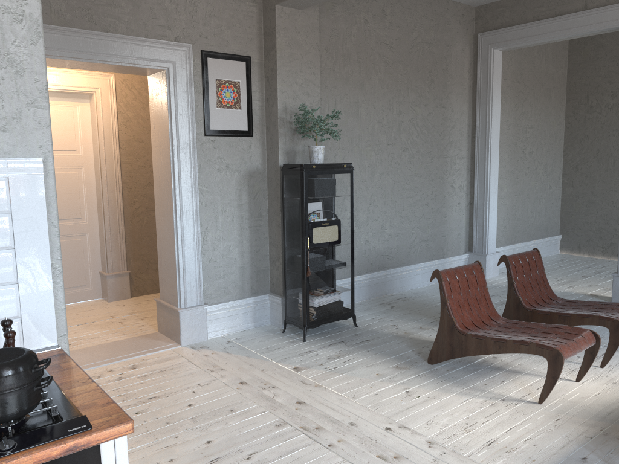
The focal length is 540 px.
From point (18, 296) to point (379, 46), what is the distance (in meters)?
4.55

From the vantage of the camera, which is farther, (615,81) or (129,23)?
(615,81)

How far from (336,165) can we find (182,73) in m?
1.42

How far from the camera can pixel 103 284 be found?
229 inches

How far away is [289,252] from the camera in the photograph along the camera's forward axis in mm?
4517

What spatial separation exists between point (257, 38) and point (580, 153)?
5.54 meters

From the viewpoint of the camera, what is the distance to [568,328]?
3.57 metres

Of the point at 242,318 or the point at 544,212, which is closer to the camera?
the point at 242,318

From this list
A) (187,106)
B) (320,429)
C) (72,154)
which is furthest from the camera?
(72,154)

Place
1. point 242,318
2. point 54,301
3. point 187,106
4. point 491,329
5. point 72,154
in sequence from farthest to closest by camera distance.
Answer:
point 72,154 > point 242,318 > point 187,106 > point 491,329 > point 54,301

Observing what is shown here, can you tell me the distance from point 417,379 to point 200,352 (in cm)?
171

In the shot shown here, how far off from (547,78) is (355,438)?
6.55 metres

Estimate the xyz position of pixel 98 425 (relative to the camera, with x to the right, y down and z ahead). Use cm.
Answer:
(-58, 48, 133)

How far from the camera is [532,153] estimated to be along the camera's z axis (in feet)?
25.0

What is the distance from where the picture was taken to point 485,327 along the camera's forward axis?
149 inches

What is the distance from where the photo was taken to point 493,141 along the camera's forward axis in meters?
6.49

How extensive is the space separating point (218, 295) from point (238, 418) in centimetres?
161

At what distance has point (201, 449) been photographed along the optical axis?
111 inches

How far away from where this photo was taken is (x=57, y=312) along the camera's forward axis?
193 cm

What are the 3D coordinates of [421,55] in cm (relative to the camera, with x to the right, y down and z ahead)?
(98, -195, 593)

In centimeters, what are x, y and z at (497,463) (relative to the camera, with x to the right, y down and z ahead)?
(82, 115, 265)

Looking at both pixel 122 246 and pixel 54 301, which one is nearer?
pixel 54 301

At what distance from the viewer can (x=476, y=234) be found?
6732 millimetres
